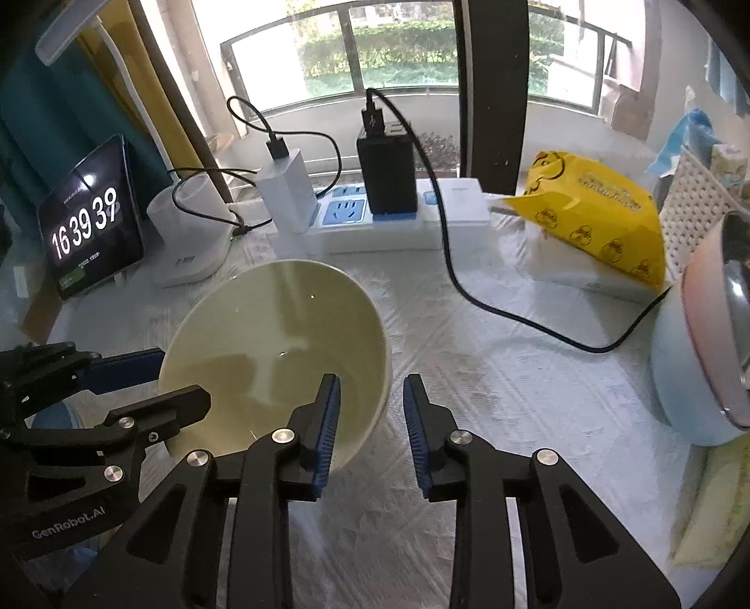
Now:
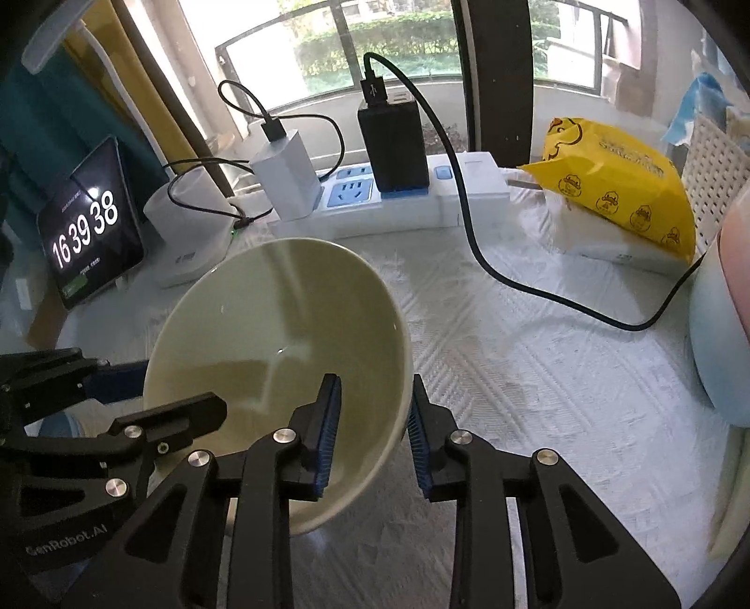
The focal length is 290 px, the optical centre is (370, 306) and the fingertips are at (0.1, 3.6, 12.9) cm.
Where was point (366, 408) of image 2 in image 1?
[352, 409]
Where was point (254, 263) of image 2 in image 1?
[259, 280]
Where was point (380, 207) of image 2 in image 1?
[371, 228]
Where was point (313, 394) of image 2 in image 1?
[312, 394]
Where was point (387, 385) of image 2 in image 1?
[371, 389]
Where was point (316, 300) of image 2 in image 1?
[313, 313]
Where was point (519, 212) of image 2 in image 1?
[499, 239]
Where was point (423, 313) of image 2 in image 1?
[404, 328]
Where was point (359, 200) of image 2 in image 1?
[352, 220]
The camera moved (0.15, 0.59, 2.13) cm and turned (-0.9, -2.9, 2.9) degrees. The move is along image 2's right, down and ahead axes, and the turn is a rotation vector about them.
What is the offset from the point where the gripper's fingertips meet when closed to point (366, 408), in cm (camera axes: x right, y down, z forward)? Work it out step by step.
Same point in image 1: (352, 409)
Lens distortion: small
With the camera's turn undone = (352, 409) rotated by (0.9, 2.9, -2.9) degrees = (372, 404)
Disparity in x = 372 - 366 = 6 px, too small to triangulate
Estimated depth ≈ 12.9 cm
Right of the camera ≈ -0.2 cm
Down from the camera ≈ 4.7 cm
Offset = (right, down, depth) - fingertips = (-0.2, 4.7, 12.9) - (0.1, 3.6, 12.9) = (-0.3, 1.1, 0.0) cm
Is that point where the fingertips would close? maybe
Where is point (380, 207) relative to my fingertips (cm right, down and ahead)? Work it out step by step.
Same point in image 1: (371, 228)
Lens distortion: too large to triangulate
Estimated depth ≈ 19.7 cm
Right of the camera ≈ 0.7 cm
Down from the camera ≈ -7.0 cm
Offset = (right, down, depth) - fingertips = (0.7, -7.0, 19.7) - (0.1, 3.6, 12.9) = (0.6, -10.6, 6.8) cm
Is that point where the fingertips would close? no
